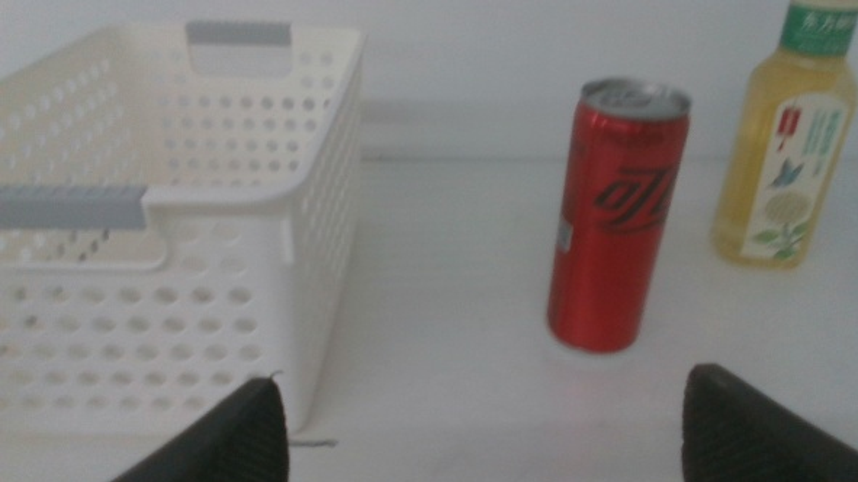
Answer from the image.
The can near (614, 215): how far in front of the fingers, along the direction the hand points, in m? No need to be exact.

The along-axis distance from the fingertips to the can near (614, 215) works out to 0.22 m.

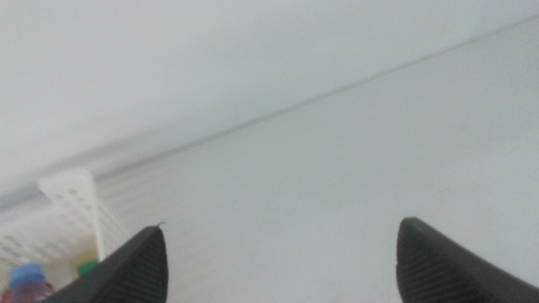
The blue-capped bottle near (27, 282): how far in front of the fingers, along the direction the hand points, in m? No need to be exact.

The along-axis distance from the fingertips to the blue-capped bottle near (27, 282) works out to 0.22 m.

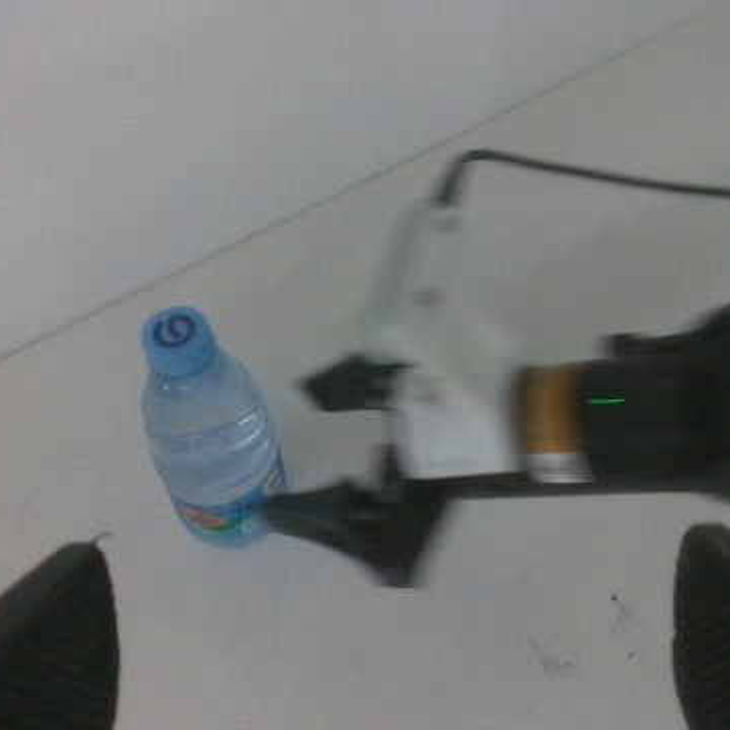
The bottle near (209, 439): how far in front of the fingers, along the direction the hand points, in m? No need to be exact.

The along-axis distance from the fingertips to the bottle near (209, 439) works out to 0.29 m.

